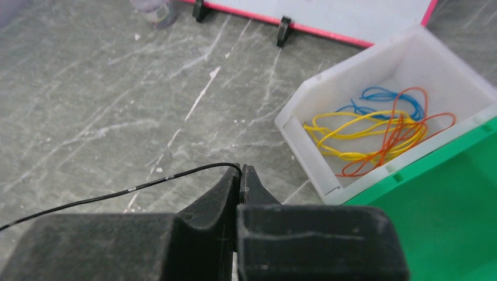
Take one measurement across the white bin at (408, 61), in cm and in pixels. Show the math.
Physical span ≈ 18.7 cm
Edges: (296, 157), (463, 62)
Span in the image = √((463 - 296)² + (157 - 62)²) = 192 px
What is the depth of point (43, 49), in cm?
48.1
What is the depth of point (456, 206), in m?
0.27
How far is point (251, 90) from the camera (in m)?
0.36
